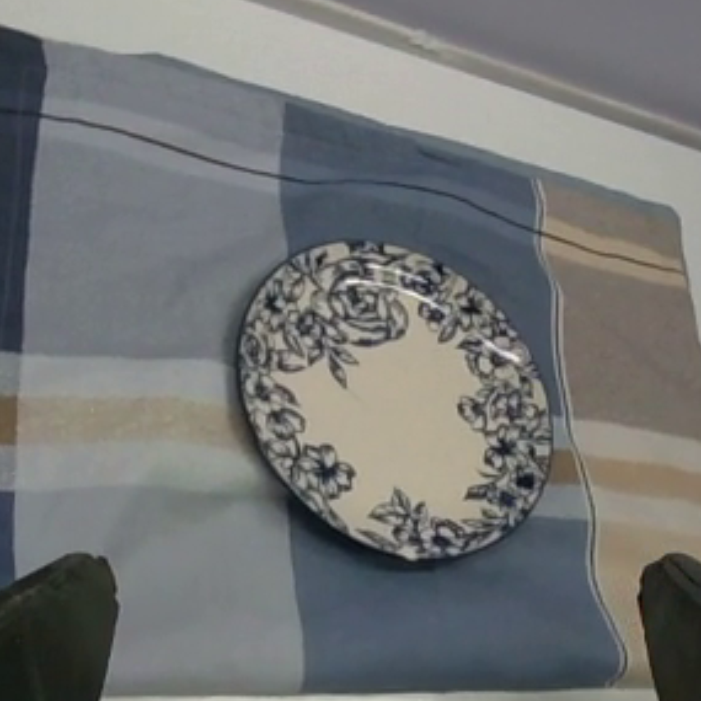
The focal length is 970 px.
In this image, the depth of the plate is roughly 23.7in.
Between the cloth near x=148, y=188 and the plate near x=394, y=397, the distance is 7.6in.
To fit around the plate, the fingers should spread 8.4in.
The estimated depth of the cloth from the camera is 22.6in.
